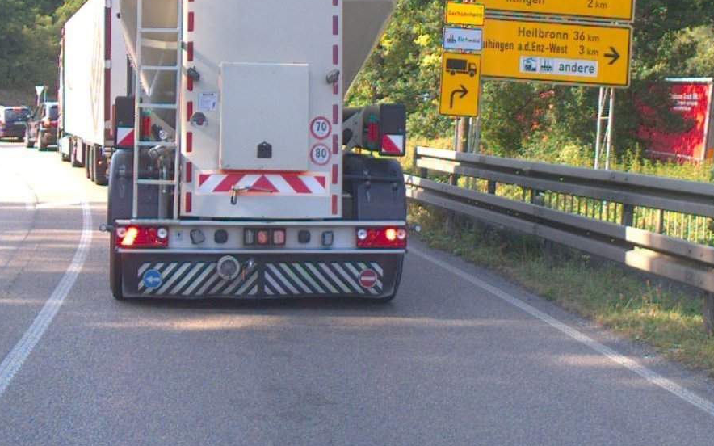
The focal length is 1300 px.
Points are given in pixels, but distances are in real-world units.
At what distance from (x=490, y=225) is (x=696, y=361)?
25.6ft

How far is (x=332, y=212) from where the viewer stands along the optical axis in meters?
13.1

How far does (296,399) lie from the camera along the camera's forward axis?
739 cm

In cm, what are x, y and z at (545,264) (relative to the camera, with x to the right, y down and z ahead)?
(190, 40, 1331)

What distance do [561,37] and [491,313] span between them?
11511 millimetres

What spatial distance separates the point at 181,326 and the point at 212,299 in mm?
1223

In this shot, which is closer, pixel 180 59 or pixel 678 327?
pixel 678 327

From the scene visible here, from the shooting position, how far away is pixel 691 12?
88.2 feet

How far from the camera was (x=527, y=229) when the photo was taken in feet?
48.0

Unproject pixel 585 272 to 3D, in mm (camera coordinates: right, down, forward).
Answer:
(2140, 442, 12422)

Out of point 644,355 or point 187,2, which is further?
point 187,2

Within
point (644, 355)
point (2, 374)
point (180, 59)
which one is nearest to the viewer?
point (2, 374)

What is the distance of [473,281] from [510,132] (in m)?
22.9

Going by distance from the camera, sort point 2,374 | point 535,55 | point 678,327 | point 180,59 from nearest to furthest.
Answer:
point 2,374
point 678,327
point 180,59
point 535,55

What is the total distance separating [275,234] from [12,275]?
304 centimetres

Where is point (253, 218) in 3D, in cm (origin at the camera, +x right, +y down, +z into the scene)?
(-102, -4, 1280)

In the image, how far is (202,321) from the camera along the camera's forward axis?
10.4m

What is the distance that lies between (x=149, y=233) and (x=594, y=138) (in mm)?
18277

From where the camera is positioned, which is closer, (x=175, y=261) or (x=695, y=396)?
(x=695, y=396)

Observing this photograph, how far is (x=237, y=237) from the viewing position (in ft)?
35.0

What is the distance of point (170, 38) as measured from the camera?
11377mm

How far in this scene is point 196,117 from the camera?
10.8 metres

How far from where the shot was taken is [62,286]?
38.6 feet
